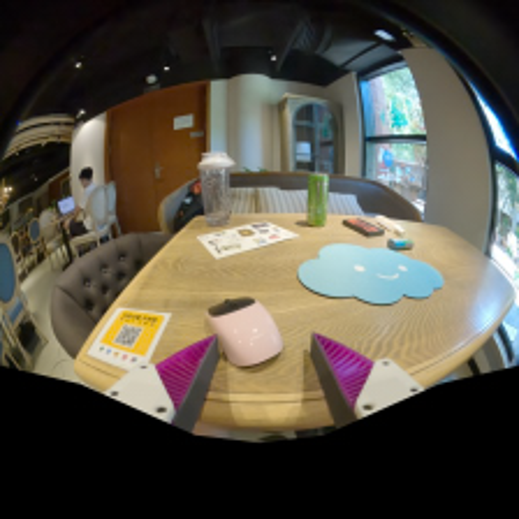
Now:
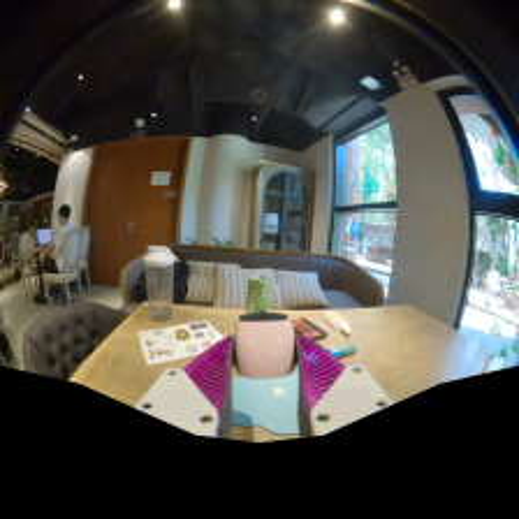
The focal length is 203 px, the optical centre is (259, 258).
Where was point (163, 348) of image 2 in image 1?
[229, 244]
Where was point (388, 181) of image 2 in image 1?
[415, 117]
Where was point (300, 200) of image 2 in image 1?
[329, 131]
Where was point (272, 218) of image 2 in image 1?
[304, 147]
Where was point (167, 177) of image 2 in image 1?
[191, 119]
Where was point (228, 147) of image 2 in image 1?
[250, 84]
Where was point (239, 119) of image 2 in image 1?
[258, 60]
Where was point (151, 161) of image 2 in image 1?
[171, 108]
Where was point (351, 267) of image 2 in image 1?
[386, 191]
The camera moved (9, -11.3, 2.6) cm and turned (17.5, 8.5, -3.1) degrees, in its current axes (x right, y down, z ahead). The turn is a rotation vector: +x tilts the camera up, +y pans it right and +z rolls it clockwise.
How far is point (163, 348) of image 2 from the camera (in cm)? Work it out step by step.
In image 1: (229, 244)
Lens distortion: too large to triangulate
Depth ≈ 40.2 cm
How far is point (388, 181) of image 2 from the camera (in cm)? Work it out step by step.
In image 1: (415, 117)
Lens distortion: too large to triangulate
Depth ≈ 167.8 cm
